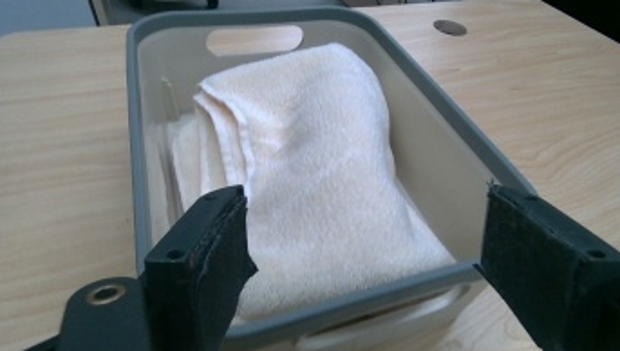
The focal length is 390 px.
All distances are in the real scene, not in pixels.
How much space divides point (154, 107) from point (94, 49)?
0.584 ft

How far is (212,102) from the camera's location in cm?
27.2

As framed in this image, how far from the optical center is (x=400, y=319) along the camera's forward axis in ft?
0.605

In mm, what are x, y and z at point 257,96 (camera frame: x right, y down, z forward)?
(-36, -55, 278)

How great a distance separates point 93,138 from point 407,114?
256mm

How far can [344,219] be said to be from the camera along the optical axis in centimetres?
17.4

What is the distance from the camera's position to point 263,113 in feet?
0.896

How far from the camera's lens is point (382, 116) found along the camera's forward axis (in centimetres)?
25.6

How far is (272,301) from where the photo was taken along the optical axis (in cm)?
15.7

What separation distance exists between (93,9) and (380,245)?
1.426 m

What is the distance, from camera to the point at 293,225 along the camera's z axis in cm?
18.2

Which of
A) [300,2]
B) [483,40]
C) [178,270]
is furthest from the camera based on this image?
[300,2]

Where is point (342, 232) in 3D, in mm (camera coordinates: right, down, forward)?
(14, 25, 170)

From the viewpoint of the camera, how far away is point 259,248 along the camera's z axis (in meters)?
0.178

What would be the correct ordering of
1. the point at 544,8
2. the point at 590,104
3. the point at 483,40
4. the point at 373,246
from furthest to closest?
the point at 544,8
the point at 483,40
the point at 590,104
the point at 373,246

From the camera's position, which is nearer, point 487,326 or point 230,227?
point 230,227

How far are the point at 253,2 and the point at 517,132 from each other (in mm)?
1763

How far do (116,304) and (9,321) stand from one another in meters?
0.219

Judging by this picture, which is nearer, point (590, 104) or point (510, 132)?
point (510, 132)

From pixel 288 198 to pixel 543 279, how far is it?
0.132 metres

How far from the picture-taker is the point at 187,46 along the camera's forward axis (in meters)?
0.323

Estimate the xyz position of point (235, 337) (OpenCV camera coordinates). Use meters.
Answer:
(-0.026, 0.057, 0.137)

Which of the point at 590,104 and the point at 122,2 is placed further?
the point at 122,2
